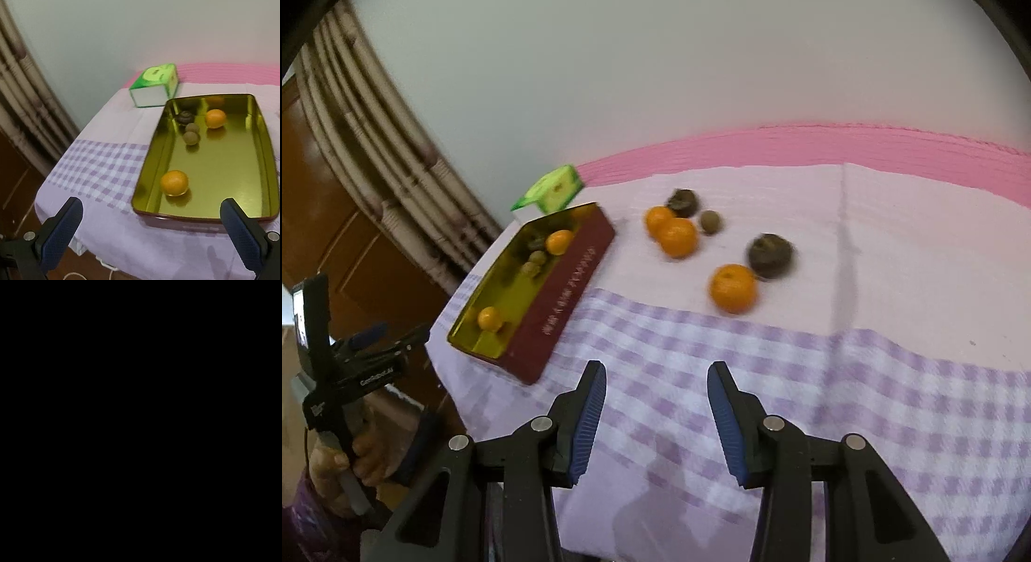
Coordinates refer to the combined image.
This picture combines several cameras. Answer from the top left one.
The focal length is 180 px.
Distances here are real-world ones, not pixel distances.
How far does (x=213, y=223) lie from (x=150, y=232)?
3.50 inches

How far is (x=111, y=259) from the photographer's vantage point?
8.01 inches

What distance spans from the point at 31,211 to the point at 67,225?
4.360 feet

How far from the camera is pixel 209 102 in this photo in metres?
0.31

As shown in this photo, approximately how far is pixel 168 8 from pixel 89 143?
1.557 feet

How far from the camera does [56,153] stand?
1.10 m

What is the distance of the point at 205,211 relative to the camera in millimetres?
204

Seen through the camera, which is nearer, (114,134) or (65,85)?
(114,134)

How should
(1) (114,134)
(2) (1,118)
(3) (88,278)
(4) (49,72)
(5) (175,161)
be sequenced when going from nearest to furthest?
(5) (175,161)
(1) (114,134)
(3) (88,278)
(2) (1,118)
(4) (49,72)

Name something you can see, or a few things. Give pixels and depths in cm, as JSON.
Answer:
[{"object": "green tissue box", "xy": [154, 84], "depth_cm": 38.9}, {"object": "gold-lined tin tray", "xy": [261, 155], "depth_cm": 22.6}, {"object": "dark fruit", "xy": [184, 118], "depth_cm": 32.1}]

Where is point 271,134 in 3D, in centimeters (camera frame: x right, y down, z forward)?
(22.9, -1.2, 24.4)

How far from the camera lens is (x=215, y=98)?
303 millimetres

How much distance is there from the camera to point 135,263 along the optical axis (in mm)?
183

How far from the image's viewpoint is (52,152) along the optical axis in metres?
1.07

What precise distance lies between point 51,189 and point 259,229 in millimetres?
384

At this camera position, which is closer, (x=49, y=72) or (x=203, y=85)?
(x=203, y=85)

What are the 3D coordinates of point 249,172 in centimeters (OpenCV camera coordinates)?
(15.9, 4.7, 21.6)

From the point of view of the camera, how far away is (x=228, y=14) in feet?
1.21
